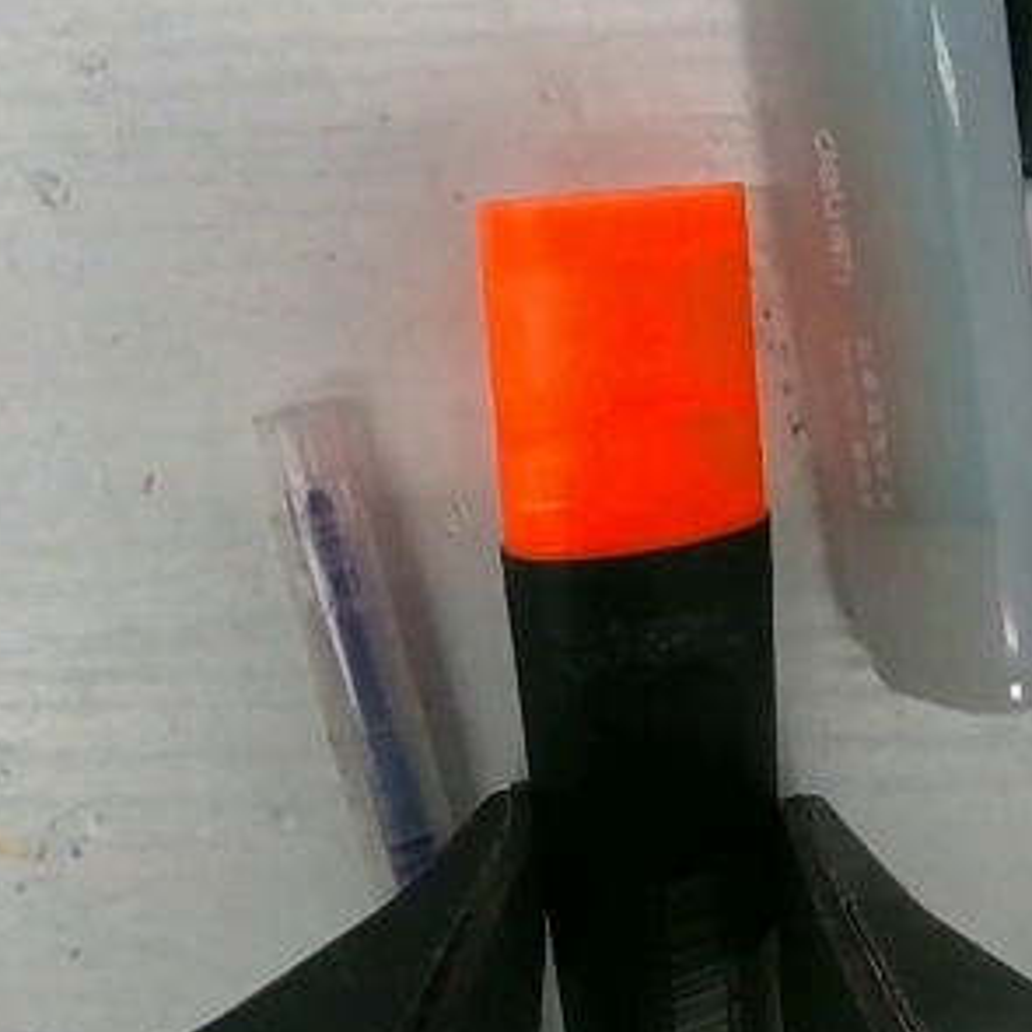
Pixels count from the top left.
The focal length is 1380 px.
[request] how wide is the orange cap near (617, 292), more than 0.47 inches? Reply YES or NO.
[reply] YES
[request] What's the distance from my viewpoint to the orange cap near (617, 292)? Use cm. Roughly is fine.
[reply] 12 centimetres from the camera.
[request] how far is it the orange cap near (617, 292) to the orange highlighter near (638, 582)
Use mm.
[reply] I get 26 millimetres.
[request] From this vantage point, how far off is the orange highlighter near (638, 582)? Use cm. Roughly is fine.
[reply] I'd estimate 13 centimetres.
